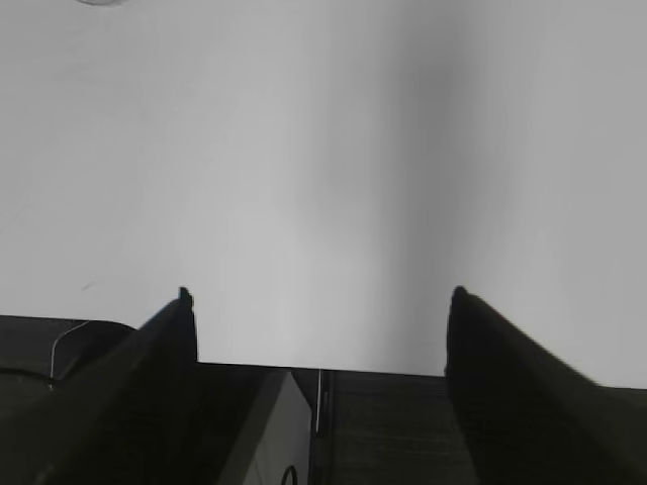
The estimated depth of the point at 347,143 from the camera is 13.4 inches.
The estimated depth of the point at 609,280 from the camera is 13.0 inches.
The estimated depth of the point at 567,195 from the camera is 13.0 inches.
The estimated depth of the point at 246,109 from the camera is 13.6 inches.
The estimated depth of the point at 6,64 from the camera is 14.1 inches.
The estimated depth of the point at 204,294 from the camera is 14.0 inches.
